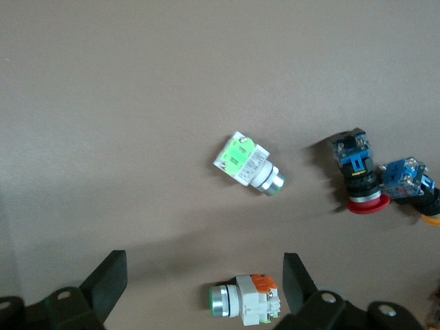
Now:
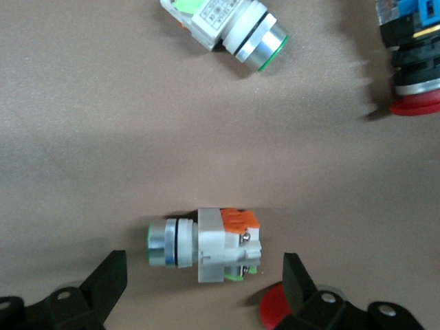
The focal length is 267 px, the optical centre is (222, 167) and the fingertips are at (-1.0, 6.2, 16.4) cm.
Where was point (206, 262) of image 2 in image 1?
[248, 312]
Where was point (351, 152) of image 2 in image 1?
[328, 233]
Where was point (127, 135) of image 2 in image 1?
[192, 236]
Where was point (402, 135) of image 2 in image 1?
[357, 223]
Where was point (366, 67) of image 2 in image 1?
[331, 182]
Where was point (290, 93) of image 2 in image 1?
[288, 201]
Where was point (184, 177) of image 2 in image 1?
[226, 257]
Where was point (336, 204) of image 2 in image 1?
[323, 266]
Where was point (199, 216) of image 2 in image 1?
[239, 282]
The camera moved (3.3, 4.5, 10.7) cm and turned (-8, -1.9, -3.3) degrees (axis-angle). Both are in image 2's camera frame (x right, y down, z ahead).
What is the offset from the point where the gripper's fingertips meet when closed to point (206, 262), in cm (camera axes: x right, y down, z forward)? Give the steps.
Same point in image 1: (248, 312)
Lens distortion: small
Without the rotation = (248, 312) rotated by (8, 1.9, 3.3) degrees = (248, 269)
Parallax in x = 248 − 206 = 42 px
Pixels from centre = 248 − 222 = 26 px
Depth = (focal length × move right − pixels from centre × move ahead) ÷ parallax = (267 × 3.3 − 26 × 10.7) ÷ 42 = (881.1 − 278.2) ÷ 42 = 602.9 ÷ 42 = 14.4 cm
Right of the camera = (x − centre x) × depth ÷ focal length = (206 − 222) × 14.4 ÷ 267 = -0.9 cm
Down from the camera = (y − centre y) × depth ÷ focal length = (262 − 167) × 14.4 ÷ 267 = 5.1 cm
Offset = (right, down, depth) − fingertips = (-0.9, 5.1, 14.4) − (-1.0, 6.2, 16.4) = (0.1, -1.1, -2.0) cm
Is that point where the fingertips would close? maybe
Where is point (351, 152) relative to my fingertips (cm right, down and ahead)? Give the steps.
Same point in image 1: (328, 233)
Lens distortion: small
Without the rotation = (328, 233) rotated by (8, 1.9, 3.3) degrees = (333, 201)
Parallax in y = 201 − 152 = 49 px
Pixels from centre = 201 − 167 = 34 px
Depth = (focal length × move down − pixels from centre × move ahead) ÷ parallax = (267 × 4.5 − 34 × 10.7) ÷ 49 = (1201.5 − 363.8) ÷ 49 = 837.7 ÷ 49 = 17.1 cm
Right of the camera = (x − centre x) × depth ÷ focal length = (351 − 222) × 17.1 ÷ 267 = 8.3 cm
Down from the camera = (y − centre y) × depth ÷ focal length = (152 − 167) × 17.1 ÷ 267 = -1.0 cm
Offset = (right, down, depth) − fingertips = (8.3, -1.0, 17.1) − (-1.0, 6.2, 16.4) = (9.3, -7.2, 0.7) cm
Is that point where the fingertips would close? no
